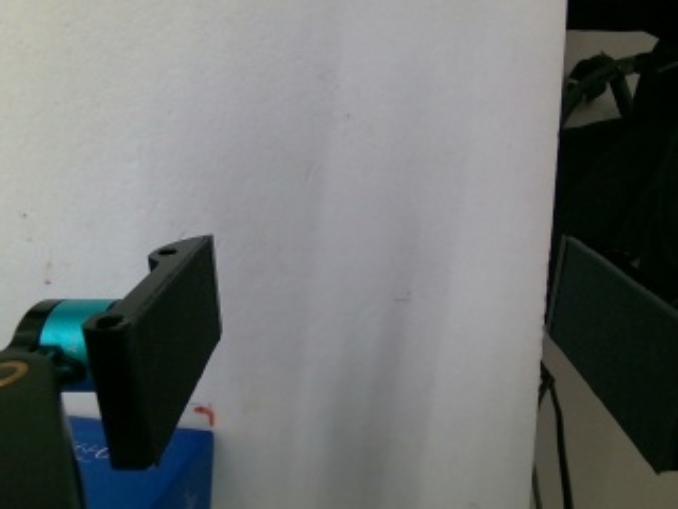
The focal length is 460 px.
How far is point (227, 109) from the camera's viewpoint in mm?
201

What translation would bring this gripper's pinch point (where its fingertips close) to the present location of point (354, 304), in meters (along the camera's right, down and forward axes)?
(-0.004, 0.014, 0.089)

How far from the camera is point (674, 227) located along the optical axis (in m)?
0.289

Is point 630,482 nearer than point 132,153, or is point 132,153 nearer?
point 132,153

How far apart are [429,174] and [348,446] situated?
12.5 centimetres

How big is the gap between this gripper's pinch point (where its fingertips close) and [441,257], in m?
0.092

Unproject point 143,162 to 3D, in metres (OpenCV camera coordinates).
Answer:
(-0.087, -0.041, 0.205)

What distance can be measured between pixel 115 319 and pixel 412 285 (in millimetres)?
144

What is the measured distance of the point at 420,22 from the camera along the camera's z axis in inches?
7.63

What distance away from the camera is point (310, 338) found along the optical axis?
0.669 ft

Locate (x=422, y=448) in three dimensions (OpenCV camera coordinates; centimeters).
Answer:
(3.7, 8.6, 20.3)

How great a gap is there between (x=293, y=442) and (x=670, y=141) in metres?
0.309

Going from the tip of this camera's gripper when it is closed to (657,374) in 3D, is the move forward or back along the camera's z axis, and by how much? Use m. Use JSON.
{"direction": "back", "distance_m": 0.041}

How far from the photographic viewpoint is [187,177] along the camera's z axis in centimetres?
20.4

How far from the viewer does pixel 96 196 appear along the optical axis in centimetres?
20.7

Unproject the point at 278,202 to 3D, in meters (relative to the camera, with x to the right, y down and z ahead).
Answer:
(-0.026, -0.023, 0.202)

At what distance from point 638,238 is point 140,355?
1.046 feet

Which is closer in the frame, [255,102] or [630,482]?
[255,102]

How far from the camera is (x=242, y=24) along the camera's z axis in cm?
19.9

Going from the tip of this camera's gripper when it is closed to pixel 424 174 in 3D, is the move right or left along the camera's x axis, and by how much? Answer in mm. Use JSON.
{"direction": "right", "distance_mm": 26}

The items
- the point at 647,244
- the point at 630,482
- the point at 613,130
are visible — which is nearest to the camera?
the point at 647,244

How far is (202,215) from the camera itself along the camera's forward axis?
0.205 m

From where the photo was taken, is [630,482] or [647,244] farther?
[630,482]

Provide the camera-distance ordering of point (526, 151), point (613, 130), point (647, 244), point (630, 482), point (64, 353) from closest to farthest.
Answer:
point (64, 353)
point (526, 151)
point (647, 244)
point (613, 130)
point (630, 482)

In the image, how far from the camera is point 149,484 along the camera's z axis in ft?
0.534

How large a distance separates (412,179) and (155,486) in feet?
0.503

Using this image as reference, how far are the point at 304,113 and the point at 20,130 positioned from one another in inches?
5.10
